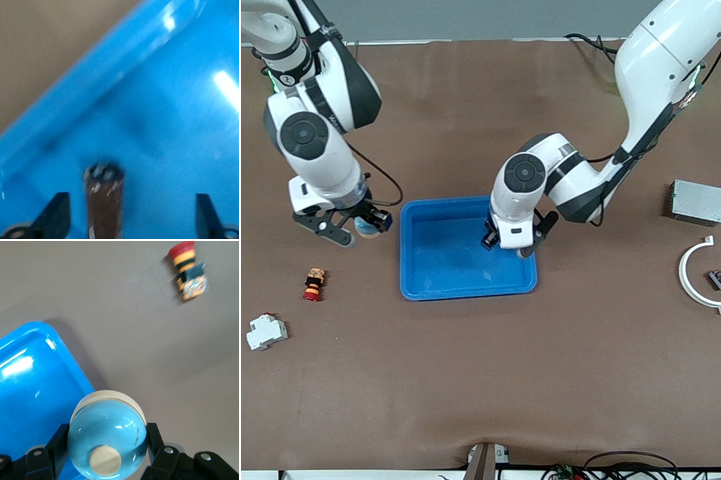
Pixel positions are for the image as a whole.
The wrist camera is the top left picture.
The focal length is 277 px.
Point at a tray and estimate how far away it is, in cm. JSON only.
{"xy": [204, 128], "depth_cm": 19.4}
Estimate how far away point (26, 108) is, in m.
0.197
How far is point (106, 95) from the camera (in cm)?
18.7
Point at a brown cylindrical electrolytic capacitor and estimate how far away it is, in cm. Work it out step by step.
Location: (104, 210)
Edge pixels: (86, 209), (122, 209)
Apparent span = 122 − 86 = 36 px
Real span ≈ 2.4 cm
Depth = focal length × real span ÷ apparent span = 277 × 2.4 ÷ 36 = 18.5 cm
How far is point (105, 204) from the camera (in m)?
0.184
